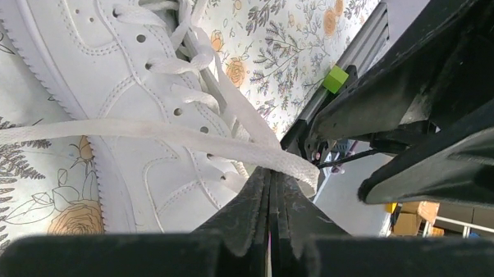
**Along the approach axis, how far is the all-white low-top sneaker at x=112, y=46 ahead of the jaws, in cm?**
Around 5.3 cm.

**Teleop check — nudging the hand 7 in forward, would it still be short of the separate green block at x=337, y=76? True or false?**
True.

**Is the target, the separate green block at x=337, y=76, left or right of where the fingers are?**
Right.

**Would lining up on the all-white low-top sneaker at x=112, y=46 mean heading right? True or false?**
False.

